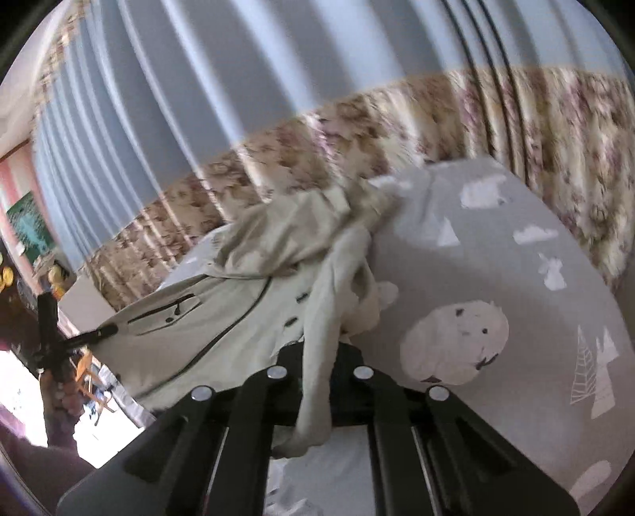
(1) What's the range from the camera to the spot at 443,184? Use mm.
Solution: Depth: 453 mm.
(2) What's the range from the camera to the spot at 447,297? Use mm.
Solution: Depth: 243 mm.
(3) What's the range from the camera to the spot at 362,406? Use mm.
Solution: Depth: 68 mm.
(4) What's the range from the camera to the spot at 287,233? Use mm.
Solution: Depth: 419 mm.
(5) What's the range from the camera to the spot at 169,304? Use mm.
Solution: Depth: 380 mm.
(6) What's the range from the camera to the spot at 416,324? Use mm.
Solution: Depth: 236 mm.
